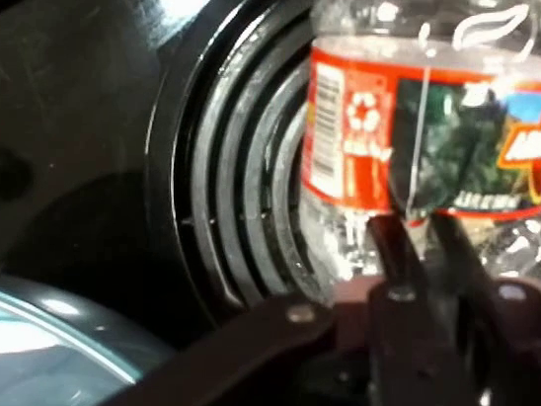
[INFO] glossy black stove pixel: (78, 69)
